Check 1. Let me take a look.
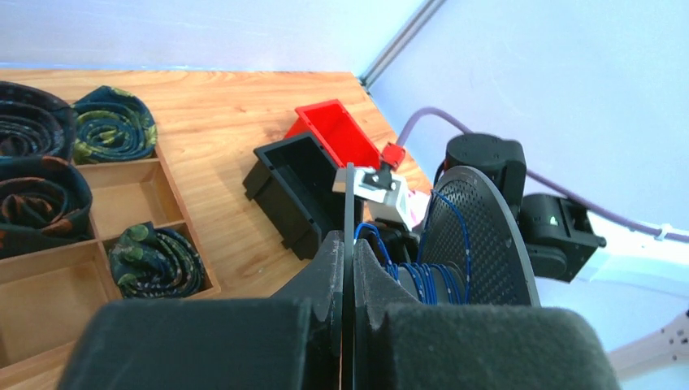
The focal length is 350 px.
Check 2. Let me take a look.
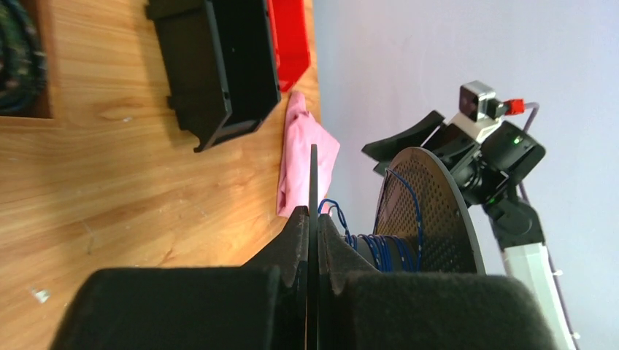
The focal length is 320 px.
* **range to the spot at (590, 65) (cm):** 62.8
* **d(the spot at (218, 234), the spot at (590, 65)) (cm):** 77.7
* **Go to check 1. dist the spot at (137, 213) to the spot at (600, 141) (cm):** 82.2
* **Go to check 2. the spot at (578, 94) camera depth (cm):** 64.5
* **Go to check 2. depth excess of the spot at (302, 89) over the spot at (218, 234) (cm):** 25.2
